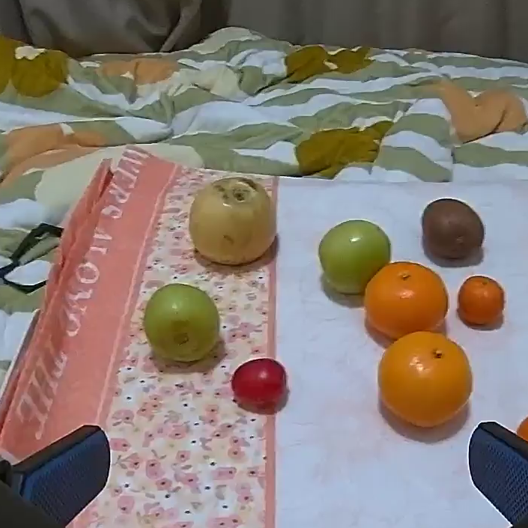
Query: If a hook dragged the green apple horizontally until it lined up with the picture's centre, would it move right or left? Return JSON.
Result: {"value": "right"}
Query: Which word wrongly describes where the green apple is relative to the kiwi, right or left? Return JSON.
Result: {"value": "right"}
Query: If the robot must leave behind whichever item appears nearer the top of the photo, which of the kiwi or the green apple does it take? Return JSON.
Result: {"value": "the green apple"}
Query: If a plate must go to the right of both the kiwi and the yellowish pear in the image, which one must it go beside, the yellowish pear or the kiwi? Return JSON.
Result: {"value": "the kiwi"}
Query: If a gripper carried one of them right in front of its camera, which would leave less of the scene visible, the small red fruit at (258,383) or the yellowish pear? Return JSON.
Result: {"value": "the yellowish pear"}
